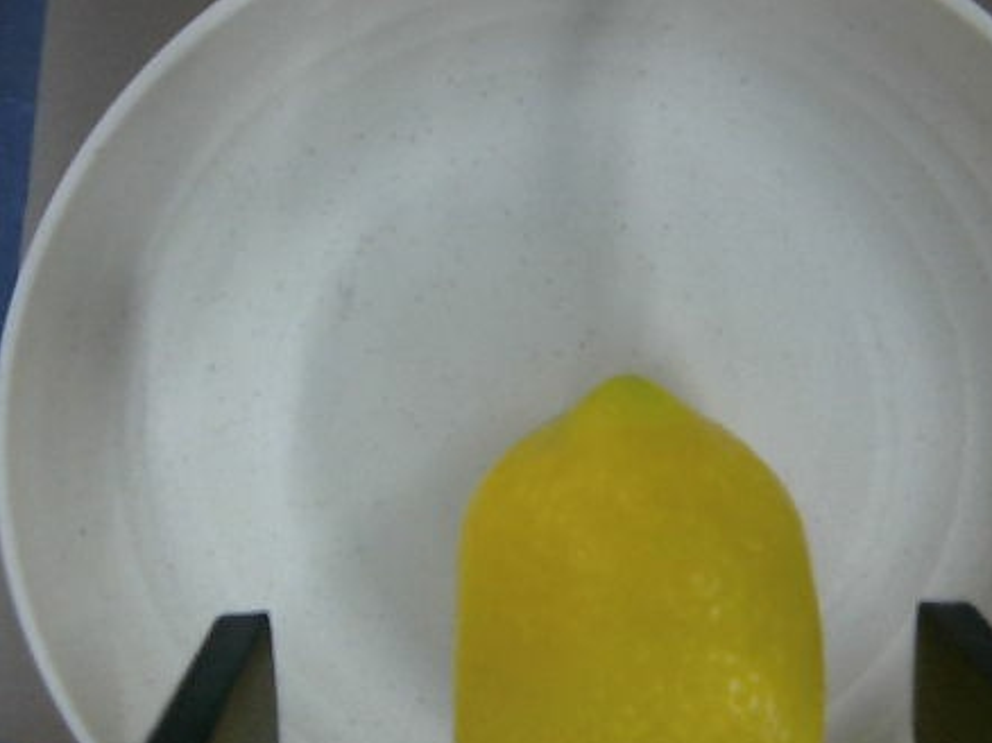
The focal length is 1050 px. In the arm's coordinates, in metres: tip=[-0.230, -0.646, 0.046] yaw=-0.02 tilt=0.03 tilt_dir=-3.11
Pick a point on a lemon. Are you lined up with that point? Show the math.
Lemon: pixel (642, 617)
Going straight down, the gripper lands at: (587, 630)
Error right in the picture ≈ 0.007 m
Error up in the picture ≈ 0.010 m
Picture right, in the arm's axes = (cos(yaw), sin(yaw)) = (cos(-0.02), sin(-0.02)) = (1.000, -0.020)
Picture up, in the arm's axes = (-sin(yaw), cos(yaw)) = (0.020, 1.000)
Move = error right × picture right + error up × picture up = 0.007 × (1.000, -0.020) + 0.010 × (0.020, 1.000) = (0.007, 0.010) m
Target = tip + move = (-0.230, -0.646) + (0.007, 0.010) = (-0.223, -0.636) m
Length of the move = √(0.007² + 0.010²) = 0.012 m
Lined up (within 0.02 m)? 0.012 < 0.02, so yes
